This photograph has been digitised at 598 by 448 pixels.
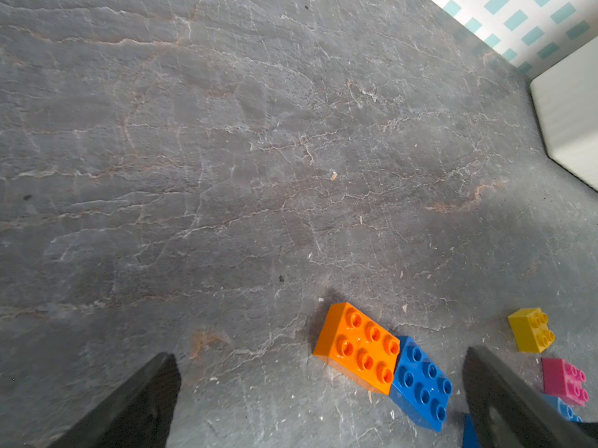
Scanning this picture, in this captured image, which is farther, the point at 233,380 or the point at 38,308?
the point at 233,380

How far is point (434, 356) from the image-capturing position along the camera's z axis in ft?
0.76

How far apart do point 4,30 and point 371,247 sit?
0.811ft

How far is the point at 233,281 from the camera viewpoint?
0.573 ft

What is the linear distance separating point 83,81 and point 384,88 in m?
0.25

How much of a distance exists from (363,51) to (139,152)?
24.2cm

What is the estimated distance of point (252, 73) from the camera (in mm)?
222

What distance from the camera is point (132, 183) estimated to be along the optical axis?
163 millimetres

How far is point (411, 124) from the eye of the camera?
30.3 centimetres

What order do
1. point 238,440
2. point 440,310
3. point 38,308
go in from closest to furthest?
point 38,308
point 238,440
point 440,310

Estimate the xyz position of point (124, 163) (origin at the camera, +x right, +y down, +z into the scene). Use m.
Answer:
(-0.094, -0.031, 0.164)

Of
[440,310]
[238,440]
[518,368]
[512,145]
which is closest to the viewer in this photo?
[238,440]

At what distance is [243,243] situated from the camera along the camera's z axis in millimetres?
183

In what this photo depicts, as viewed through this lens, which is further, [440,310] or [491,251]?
[491,251]

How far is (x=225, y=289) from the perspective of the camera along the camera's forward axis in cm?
17.2

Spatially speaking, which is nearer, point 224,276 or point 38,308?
point 38,308

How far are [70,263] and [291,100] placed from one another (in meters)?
0.17

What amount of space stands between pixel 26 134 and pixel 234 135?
10.3cm

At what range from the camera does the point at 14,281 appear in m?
0.13

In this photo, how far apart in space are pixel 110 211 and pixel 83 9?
118 millimetres

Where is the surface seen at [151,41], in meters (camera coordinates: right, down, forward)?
(-0.094, -0.111, 0.190)

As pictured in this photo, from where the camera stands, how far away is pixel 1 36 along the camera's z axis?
15.2 cm

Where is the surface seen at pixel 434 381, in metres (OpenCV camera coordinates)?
(0.093, 0.100, 0.201)
